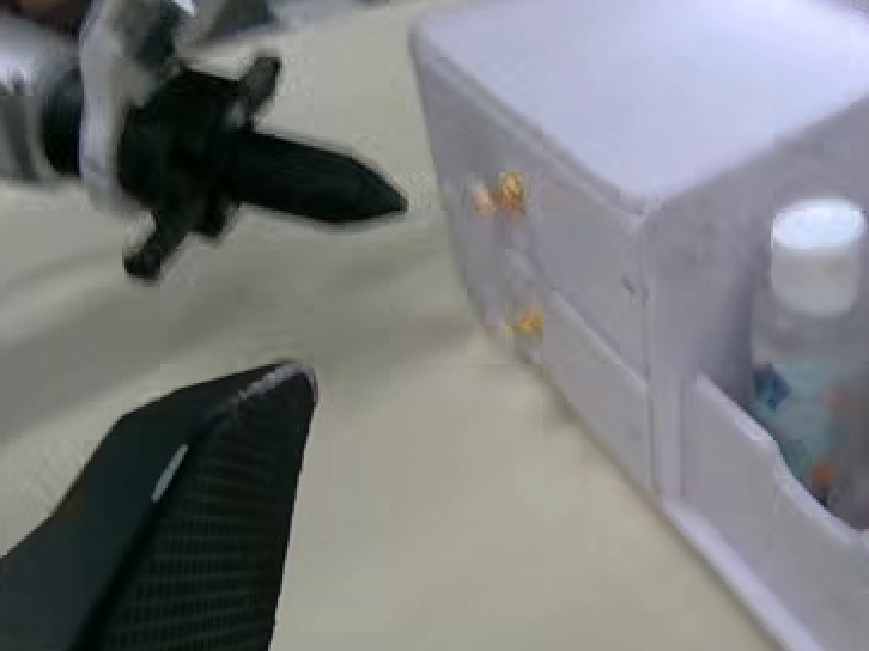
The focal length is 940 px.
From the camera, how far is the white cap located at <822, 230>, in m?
It's about 0.224 metres away.
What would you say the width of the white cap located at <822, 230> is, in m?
0.021 metres
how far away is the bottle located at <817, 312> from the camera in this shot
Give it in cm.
The bottle located at <817, 312> sits about 22.9 centimetres away.
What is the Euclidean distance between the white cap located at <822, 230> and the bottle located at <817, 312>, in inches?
~0.8 inches
